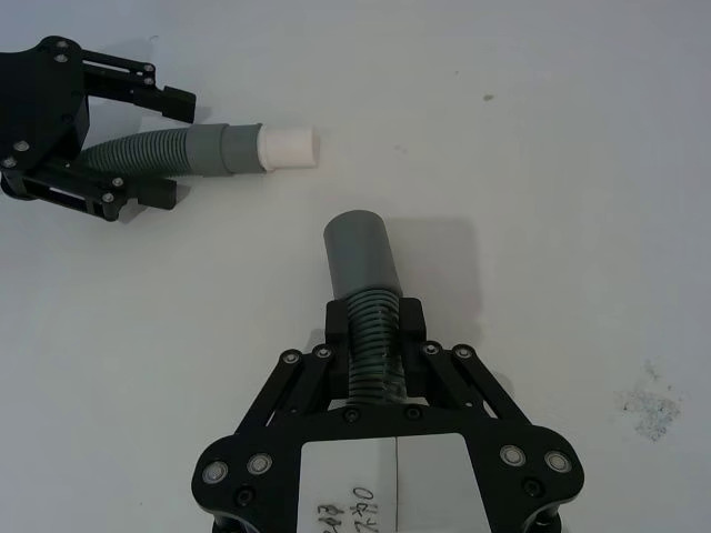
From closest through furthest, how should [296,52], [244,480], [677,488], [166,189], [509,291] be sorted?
[244,480] < [677,488] < [509,291] < [166,189] < [296,52]

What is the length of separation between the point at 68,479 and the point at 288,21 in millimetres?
270

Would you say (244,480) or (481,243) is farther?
(481,243)

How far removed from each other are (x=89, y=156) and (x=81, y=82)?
0.108 feet

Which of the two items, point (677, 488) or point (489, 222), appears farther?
point (489, 222)

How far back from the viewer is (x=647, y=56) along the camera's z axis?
8.54 inches

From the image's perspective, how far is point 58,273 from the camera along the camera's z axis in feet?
0.706

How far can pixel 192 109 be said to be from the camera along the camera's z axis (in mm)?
236

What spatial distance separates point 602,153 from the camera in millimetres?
196

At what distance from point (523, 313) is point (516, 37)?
0.526 ft

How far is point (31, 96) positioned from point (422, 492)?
0.723ft

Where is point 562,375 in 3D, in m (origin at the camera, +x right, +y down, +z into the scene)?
(0.075, 0.040, 0.158)

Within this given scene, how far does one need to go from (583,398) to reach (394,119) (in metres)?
0.154

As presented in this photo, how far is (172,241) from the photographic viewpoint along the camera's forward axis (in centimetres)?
21.2

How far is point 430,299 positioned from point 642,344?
79 millimetres

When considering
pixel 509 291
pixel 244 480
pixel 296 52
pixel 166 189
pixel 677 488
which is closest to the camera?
pixel 244 480

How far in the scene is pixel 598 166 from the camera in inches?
7.61

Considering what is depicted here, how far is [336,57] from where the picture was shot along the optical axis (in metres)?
0.252

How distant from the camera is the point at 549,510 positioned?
96 mm

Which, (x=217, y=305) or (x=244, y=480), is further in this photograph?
(x=217, y=305)

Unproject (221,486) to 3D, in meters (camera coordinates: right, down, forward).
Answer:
(-0.031, 0.050, 0.099)

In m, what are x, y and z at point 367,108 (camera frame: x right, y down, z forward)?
(0.005, -0.084, 0.231)

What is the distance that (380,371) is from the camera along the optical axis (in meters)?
0.157
